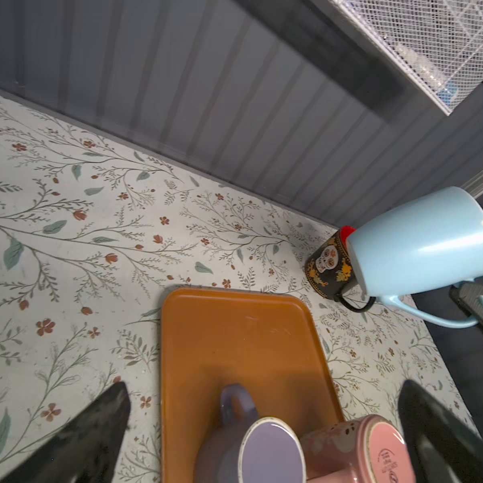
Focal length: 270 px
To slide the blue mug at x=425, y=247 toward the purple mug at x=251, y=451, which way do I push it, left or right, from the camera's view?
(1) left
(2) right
(1) left
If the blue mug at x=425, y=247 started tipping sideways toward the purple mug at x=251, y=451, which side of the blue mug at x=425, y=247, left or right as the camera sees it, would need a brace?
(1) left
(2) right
(1) left
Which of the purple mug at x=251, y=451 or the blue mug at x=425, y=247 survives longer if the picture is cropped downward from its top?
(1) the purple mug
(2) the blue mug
(1) the purple mug
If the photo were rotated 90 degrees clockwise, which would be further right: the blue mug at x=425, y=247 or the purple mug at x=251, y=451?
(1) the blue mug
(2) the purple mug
(1) the blue mug
